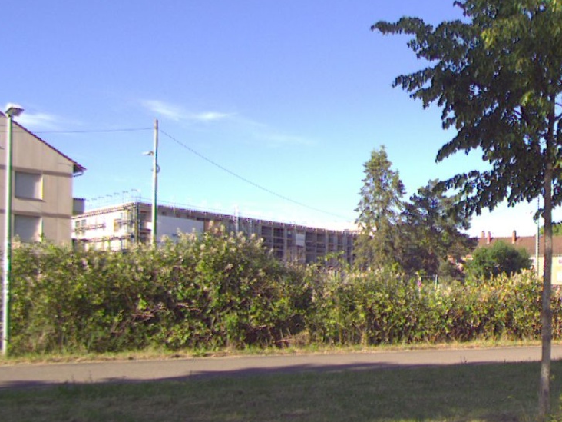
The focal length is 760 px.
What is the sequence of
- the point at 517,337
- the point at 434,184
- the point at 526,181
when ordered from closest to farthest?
the point at 526,181 < the point at 434,184 < the point at 517,337

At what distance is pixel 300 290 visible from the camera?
62.7 ft

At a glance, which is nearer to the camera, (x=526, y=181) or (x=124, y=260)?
(x=526, y=181)

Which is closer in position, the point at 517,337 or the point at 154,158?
the point at 517,337

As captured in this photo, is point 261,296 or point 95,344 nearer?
point 95,344

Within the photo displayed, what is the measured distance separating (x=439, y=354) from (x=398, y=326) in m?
3.19

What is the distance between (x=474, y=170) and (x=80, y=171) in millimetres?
50337

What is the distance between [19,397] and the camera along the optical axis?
9836 mm

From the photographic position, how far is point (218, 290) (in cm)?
1766

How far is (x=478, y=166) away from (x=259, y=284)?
926cm

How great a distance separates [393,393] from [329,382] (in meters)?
1.31

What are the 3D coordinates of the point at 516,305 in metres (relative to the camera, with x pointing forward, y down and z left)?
(23.15, 2.82, -7.42)

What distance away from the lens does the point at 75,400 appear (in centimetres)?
955

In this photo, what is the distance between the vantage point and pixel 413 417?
8937 millimetres

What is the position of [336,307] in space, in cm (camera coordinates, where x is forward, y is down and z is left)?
(1932, 236, -143)

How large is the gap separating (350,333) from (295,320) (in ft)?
4.97

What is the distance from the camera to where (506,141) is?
8724 millimetres

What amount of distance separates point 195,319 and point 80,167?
42.5m

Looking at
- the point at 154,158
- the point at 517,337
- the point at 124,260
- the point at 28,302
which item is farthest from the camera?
the point at 154,158

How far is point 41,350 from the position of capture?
50.3 feet

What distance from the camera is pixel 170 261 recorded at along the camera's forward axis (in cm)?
1756

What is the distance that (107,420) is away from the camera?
8639mm

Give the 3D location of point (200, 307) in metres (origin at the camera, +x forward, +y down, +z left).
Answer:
(17.39, 2.08, 1.75)
